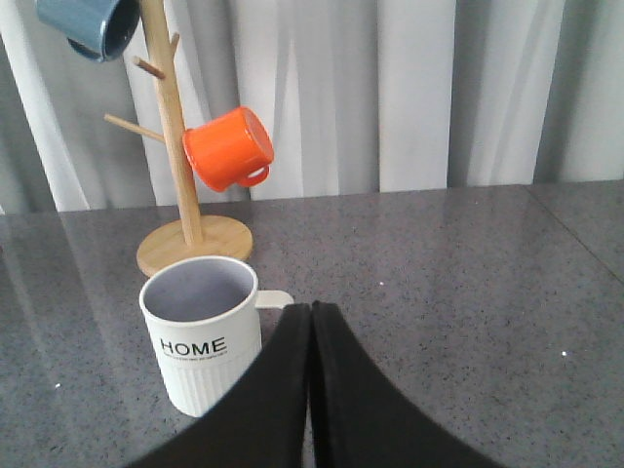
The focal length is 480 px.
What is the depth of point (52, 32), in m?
0.57
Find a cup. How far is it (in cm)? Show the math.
Location: (200, 341)
Endpoints: (160, 373), (244, 263)
Apparent size = sqrt((244 - 160)**2 + (373 - 263)**2) = 138 px
Actual size ~ 10.0 cm
Depth = focal length * actual size / apparent size = 480 * 10.0 / 138 = 34.8 cm
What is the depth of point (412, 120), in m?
0.62
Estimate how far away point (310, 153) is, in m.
0.64
